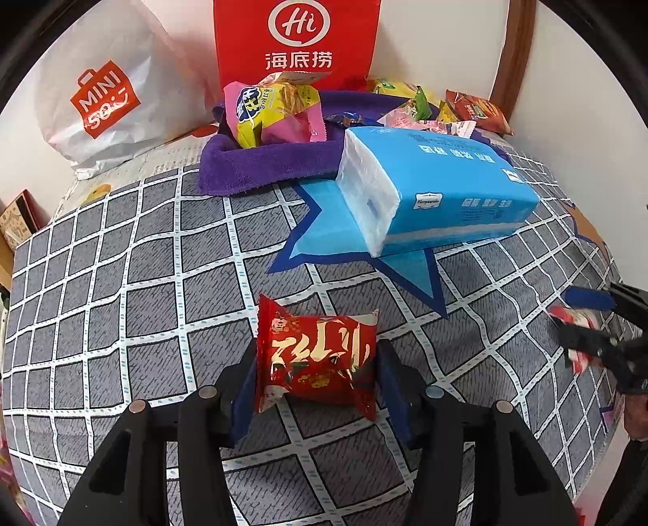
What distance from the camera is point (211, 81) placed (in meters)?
0.27

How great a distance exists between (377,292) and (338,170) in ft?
0.36

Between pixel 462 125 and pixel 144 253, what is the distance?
12.33 inches

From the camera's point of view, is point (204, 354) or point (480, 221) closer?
point (204, 354)

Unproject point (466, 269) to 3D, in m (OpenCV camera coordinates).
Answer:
(0.107, -0.008, 0.160)

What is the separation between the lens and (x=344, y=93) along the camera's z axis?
11.66 inches

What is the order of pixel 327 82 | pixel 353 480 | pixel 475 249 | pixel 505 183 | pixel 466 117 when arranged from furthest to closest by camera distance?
pixel 466 117
pixel 327 82
pixel 475 249
pixel 505 183
pixel 353 480

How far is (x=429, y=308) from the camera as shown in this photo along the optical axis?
14.0 cm

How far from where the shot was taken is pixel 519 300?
146 mm

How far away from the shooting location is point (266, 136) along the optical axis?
0.588 feet

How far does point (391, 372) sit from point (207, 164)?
0.619 ft

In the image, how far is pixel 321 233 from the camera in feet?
0.55

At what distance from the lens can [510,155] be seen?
0.31 meters

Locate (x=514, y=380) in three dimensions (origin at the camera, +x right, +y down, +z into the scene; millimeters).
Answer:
(120, 61, 109)

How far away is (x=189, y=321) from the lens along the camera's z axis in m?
0.13

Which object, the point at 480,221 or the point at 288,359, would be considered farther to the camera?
the point at 480,221

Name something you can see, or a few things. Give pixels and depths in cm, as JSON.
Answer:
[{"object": "checked bedspread", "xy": [121, 259], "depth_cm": 14.6}, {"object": "blue tissue pack", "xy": [438, 194], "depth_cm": 12.0}, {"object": "red packet", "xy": [319, 356], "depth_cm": 9.8}]

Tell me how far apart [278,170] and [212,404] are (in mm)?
163
